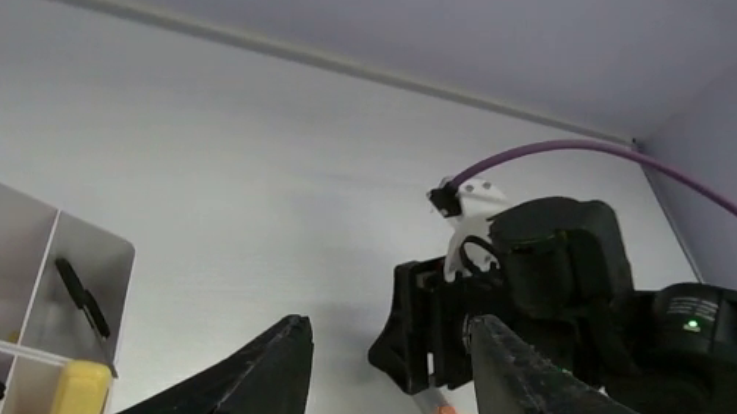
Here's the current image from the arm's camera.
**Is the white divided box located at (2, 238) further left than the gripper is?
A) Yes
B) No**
A

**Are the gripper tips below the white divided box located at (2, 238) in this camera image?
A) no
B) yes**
B

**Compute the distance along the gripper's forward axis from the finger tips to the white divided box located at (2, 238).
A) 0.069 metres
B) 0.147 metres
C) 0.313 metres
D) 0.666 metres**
B

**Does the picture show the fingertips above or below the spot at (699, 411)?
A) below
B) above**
B

